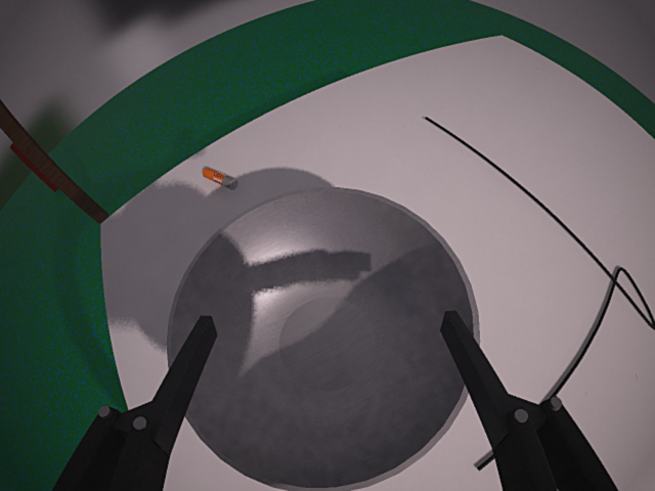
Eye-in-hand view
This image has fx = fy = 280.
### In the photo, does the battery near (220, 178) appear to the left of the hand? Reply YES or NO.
YES.

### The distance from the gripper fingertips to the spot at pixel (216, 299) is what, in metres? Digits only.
0.082

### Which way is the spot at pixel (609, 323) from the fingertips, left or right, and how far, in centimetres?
21.7 right

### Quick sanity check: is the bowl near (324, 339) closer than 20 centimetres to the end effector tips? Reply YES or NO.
YES.

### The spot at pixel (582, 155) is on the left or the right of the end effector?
right

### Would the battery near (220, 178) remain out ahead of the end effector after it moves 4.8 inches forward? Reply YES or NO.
YES.

